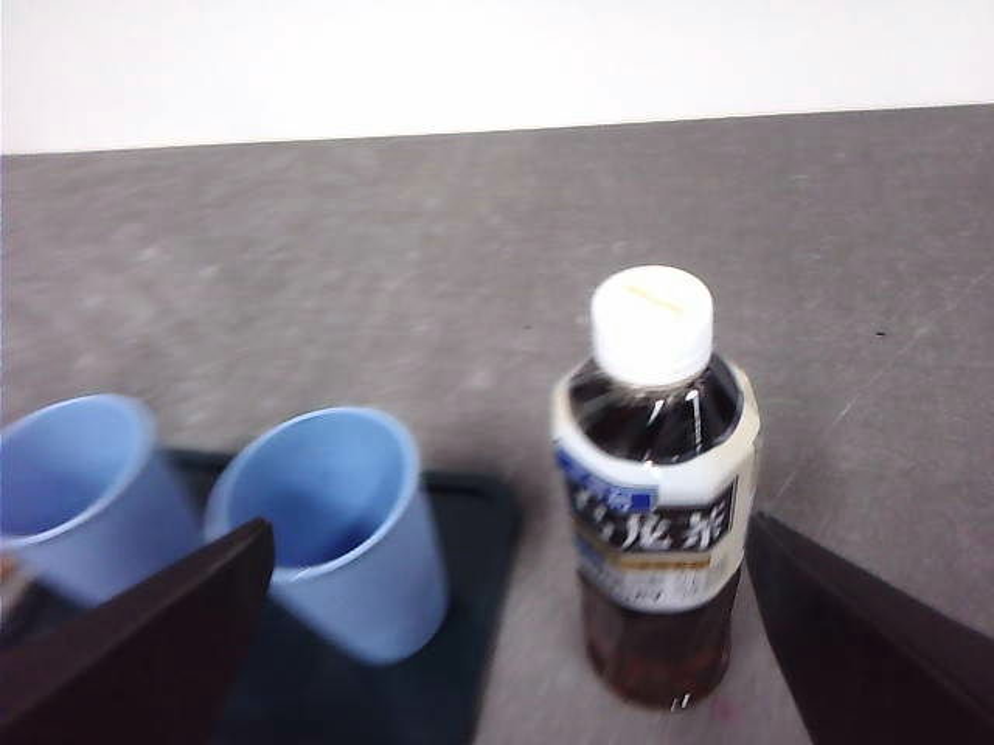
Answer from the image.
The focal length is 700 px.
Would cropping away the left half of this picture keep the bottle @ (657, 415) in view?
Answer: Yes
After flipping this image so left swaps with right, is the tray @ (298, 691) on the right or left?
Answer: Right
